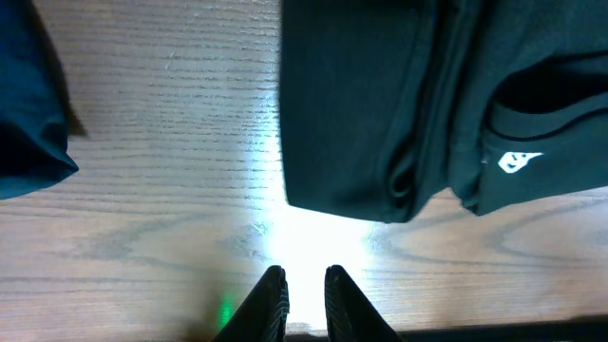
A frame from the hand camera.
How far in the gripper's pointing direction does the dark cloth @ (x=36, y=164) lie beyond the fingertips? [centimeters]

5.5

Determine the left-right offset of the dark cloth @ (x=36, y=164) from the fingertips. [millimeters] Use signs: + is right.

-122

